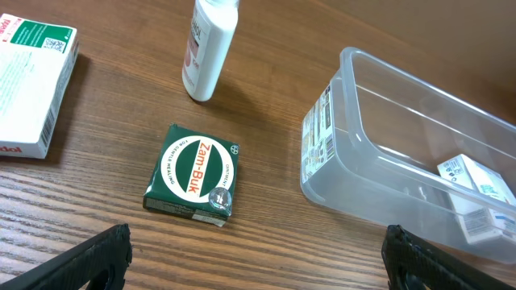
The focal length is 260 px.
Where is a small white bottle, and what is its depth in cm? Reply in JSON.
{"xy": [201, 53], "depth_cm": 22.2}
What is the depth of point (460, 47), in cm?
63.1
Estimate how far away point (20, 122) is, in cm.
17.1
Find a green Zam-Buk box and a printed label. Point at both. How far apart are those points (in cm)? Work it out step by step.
Green Zam-Buk box: pixel (190, 188), depth ≈ 18.9 cm
Printed label: pixel (201, 27), depth ≈ 20.5 cm
Difference across the image ≈ 12.4 cm
Depth difference = 20.5 − 18.9 = 1.6 cm
Straight-line distance = √(difference across the image² + depth difference²) = √(12.4² + 1.6²) = 12.5 cm
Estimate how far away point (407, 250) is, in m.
0.080
